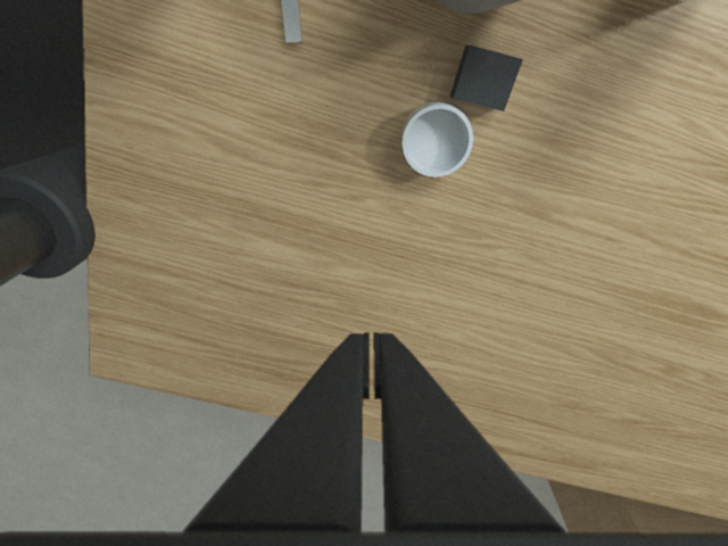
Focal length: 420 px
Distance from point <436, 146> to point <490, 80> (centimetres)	5.5
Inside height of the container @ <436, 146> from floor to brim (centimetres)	1.8
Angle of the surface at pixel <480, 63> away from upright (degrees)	90
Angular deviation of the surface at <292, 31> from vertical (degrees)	90
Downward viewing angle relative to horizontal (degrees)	62
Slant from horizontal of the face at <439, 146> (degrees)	0
